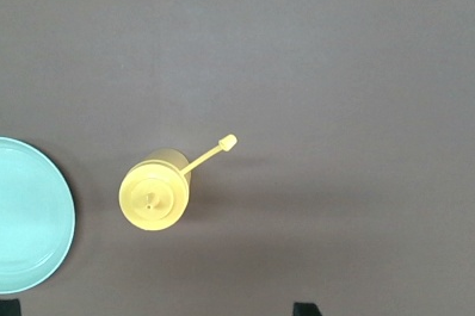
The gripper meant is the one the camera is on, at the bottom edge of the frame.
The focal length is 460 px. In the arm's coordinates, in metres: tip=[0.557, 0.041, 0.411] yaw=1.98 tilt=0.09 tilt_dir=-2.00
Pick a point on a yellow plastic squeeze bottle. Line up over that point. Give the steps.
Yellow plastic squeeze bottle: pixel (155, 186)
Spot straight below the gripper: (199, 176)
Offset right in the image ≈ -0.032 m
Offset up in the image ≈ 0.012 m (as if seen from straight overhead; perspective puts the point's pixel below the landing spot)
Image right, in the arm's axes = (cos(yaw), sin(yaw)) = (cos(1.98), sin(1.98)) = (-0.398, 0.917)
Image up, in the arm's axes = (-sin(yaw), cos(yaw)) = (-0.917, -0.398)
Move = offset right × image right + offset up × image up = -0.032 × (-0.398, 0.917) + 0.012 × (-0.917, -0.398) = (0.002, -0.034) m
Target = tip + move = (0.557, 0.041) + (0.002, -0.034) = (0.559, 0.007) m
Length of the move = √(0.002² + (-0.034)²) = 0.034 m
Lined up to begin with (within 0.02 m)? 0.034 ≥ 0.02, so no
